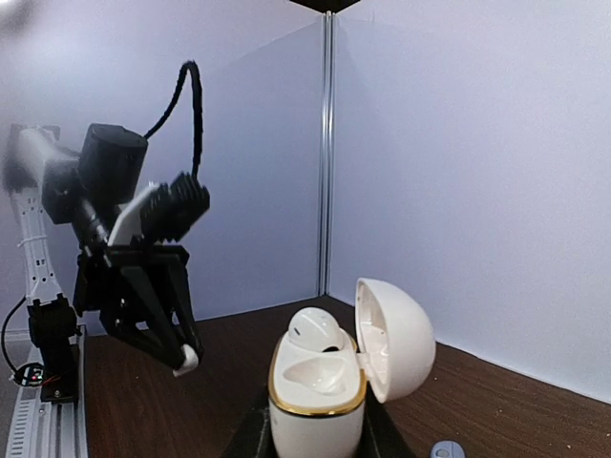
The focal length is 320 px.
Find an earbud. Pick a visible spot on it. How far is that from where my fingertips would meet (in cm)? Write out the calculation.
Where the fingertips would meet: pixel (315, 399), depth ~ 9.2 cm
Earbud: pixel (315, 331), depth ~ 8.9 cm
Ahead = object depth - fingertip depth = 8.9 - 9.2 = -0.3 cm
Right of the fingertips ~ 0.0 cm
Down from the fingertips ~ -2.5 cm
Distance = sqrt(ahead**2 + right**2 + down**2) = sqrt((-0.3)**2 + 0.0**2 + (-2.5)**2) = 2.5 cm
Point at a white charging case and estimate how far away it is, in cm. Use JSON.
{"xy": [317, 388], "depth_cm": 7.0}
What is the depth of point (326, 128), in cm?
97.7
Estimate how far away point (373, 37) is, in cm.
80.8
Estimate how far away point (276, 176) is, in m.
0.91
